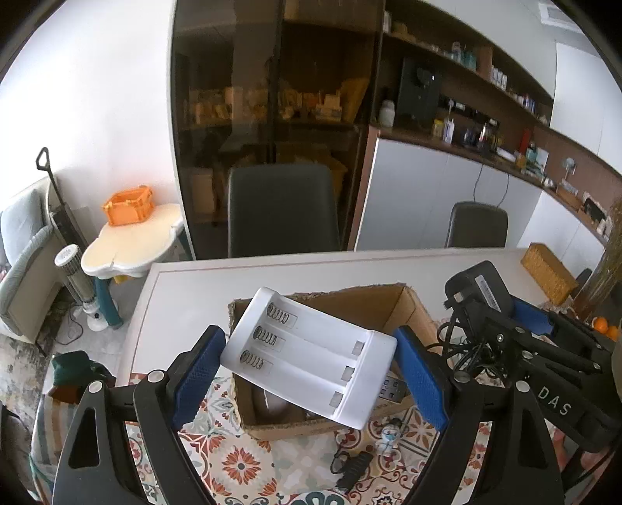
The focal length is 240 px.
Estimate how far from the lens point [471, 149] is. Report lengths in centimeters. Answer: 104.0
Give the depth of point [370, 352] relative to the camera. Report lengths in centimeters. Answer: 10.0
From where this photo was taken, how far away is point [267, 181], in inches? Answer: 30.1
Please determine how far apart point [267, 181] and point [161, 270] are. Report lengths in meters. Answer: 0.448
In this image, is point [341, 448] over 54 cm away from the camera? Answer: no
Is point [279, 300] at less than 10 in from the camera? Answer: yes
